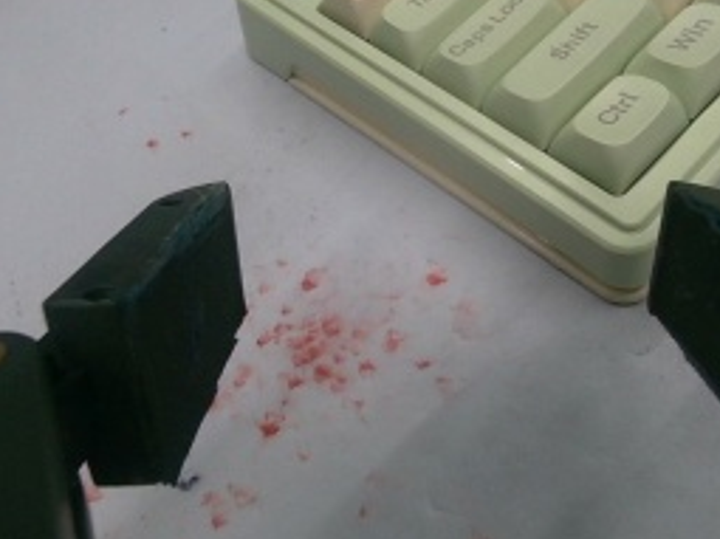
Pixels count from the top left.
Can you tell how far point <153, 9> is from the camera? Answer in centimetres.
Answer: 24.0 cm.
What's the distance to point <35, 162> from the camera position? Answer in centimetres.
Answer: 21.6 cm.
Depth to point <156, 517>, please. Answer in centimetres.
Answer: 13.8 cm.
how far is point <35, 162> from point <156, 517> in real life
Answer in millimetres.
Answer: 136 mm.
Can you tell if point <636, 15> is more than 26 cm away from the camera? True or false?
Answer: False.
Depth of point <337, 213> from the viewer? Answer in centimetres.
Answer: 16.3 cm.
